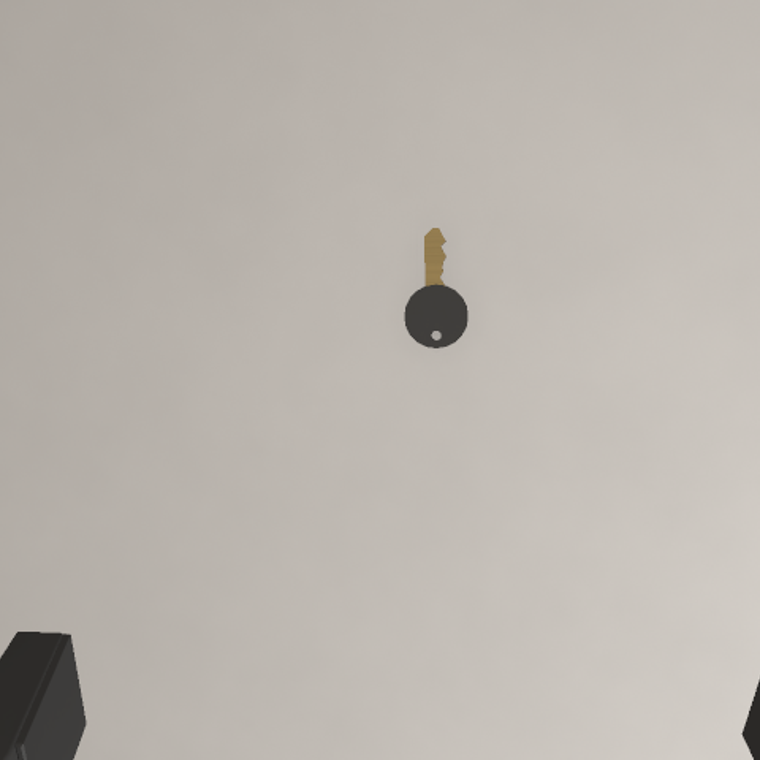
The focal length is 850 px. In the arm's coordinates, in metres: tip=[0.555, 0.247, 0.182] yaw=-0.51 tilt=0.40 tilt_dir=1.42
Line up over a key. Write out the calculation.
Key: at (436, 301)
Where the gripper would land: (461, 432)
Gap right in the picture ≈ -0.011 m
Gap up in the picture ≈ 0.053 m
Picture right, in the arm's axes = (cos(yaw), sin(yaw)) = (cos(-0.51), sin(-0.51)) = (0.873, -0.488)
Picture up, in the arm's axes = (-sin(yaw), cos(yaw)) = (0.488, 0.873)
Move = gap right × picture right + gap up × picture up = -0.011 × (0.873, -0.488) + 0.053 × (0.488, 0.873) = (0.016, 0.052) m
Target = tip + move = (0.555, 0.247) + (0.016, 0.052) = (0.571, 0.299) m
Distance to move = √(0.016² + 0.052²) = 0.054 m
Lined up before the move (within 0.02 m)? 0.054 ≥ 0.02, so no
